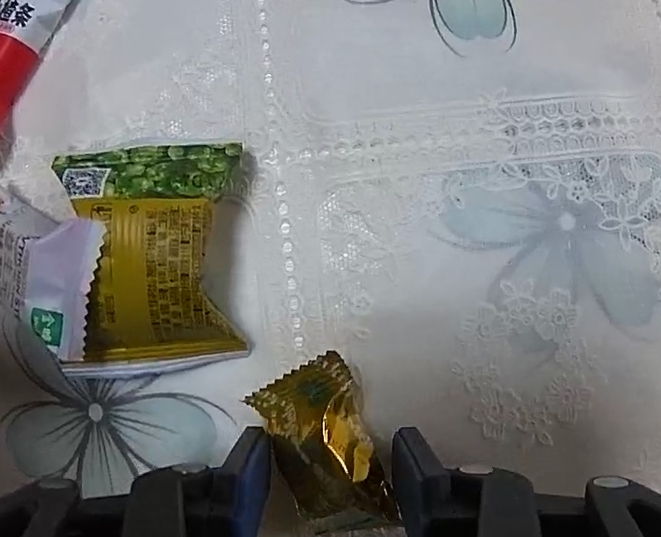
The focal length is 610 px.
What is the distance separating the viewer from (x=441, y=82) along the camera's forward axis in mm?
173

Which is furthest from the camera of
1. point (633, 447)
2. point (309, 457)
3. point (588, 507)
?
point (633, 447)

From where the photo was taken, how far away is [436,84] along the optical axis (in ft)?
0.566

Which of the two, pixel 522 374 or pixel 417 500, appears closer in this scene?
pixel 417 500

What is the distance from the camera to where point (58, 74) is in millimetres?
181

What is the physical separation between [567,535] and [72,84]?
0.602 ft

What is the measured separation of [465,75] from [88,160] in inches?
4.32

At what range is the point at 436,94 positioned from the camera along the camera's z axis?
0.566ft

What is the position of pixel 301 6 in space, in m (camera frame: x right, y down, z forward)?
(-0.009, -0.080, 0.177)

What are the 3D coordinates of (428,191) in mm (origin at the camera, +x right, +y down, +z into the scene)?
(28, -22, 172)

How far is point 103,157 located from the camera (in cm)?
15.9

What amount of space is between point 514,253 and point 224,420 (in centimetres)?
9.6

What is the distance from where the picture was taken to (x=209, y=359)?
169 millimetres

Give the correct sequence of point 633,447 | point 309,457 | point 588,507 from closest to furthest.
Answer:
point 588,507 < point 309,457 < point 633,447

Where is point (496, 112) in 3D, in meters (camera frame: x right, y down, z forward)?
(0.048, -0.046, 0.171)

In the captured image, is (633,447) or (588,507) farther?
(633,447)

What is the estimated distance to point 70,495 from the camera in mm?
81

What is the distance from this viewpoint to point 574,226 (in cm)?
16.9

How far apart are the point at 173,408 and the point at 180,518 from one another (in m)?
0.099

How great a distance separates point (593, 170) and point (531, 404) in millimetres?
71

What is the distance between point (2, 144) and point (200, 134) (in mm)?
70

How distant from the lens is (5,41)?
0.557ft
